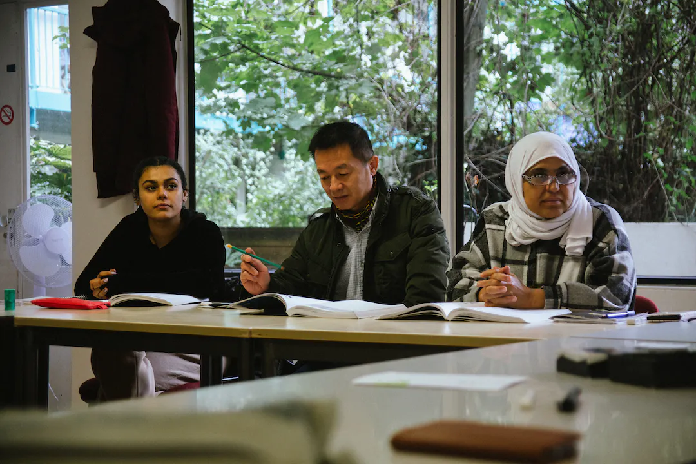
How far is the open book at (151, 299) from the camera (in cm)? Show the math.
Edge pixels: (108, 300), (205, 299)
True size ≈ 28.2 cm
Size in pixels = sqrt((205 - 108)^2 + (300 - 299)^2) = 97 px
Focal length ≈ 1490 px
Depth = focal length * true size / size in pixels = 1490 * 28.2 / 97 = 433.2 cm
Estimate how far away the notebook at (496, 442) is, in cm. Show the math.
Edge pixels: (394, 434), (576, 449)
True size ≈ 11.1 cm
Size in pixels = sqrt((576 - 394)^2 + (449 - 434)^2) = 183 px
Depth = focal length * true size / size in pixels = 1490 * 11.1 / 183 = 90.4 cm
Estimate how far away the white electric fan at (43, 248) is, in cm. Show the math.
Edge pixels: (40, 195), (40, 289)
True size ≈ 34.0 cm
Size in pixels = 289 - 195 = 94 px
Depth = focal length * true size / size in pixels = 1490 * 34.0 / 94 = 538.9 cm
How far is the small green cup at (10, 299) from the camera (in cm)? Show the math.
Edge pixels: (9, 288), (9, 311)
True size ≈ 6.4 cm
Size in pixels = 311 - 288 = 23 px
Depth = focal length * true size / size in pixels = 1490 * 6.4 / 23 = 414.6 cm
